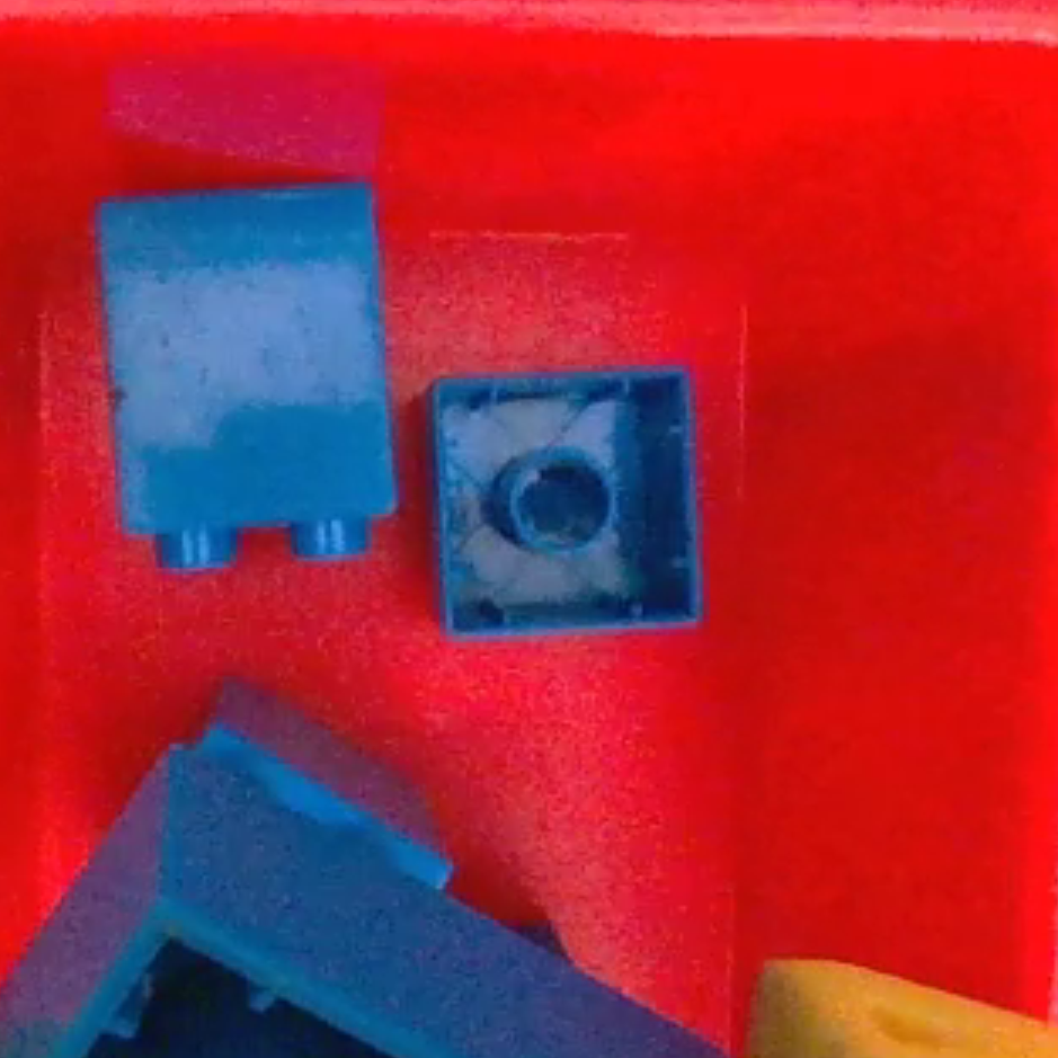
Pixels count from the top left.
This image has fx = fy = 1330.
For the blue lego near 245,305, the width is 30 mm.
The blue lego near 245,305 has a depth from the camera of 147 mm.
